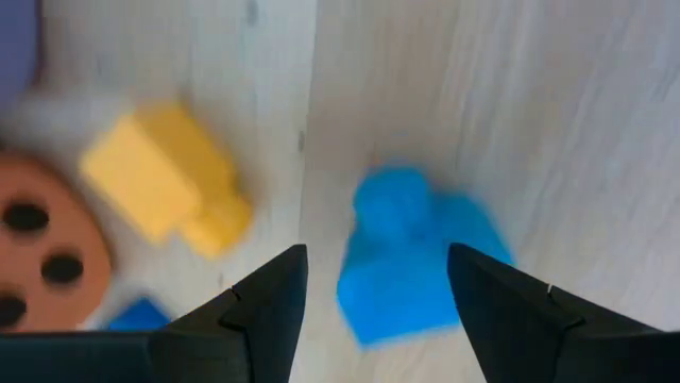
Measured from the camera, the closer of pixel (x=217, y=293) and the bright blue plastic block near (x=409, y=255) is the bright blue plastic block near (x=409, y=255).
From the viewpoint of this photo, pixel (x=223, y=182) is 0.14 m away.
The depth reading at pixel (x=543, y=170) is 0.14 m.
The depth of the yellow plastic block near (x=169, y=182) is 0.13 m.
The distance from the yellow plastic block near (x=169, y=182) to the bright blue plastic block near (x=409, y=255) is 0.09 m.
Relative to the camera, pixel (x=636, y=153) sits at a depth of 0.13 m.
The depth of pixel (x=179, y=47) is 0.13 m.
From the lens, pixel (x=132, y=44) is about 0.13 m away.
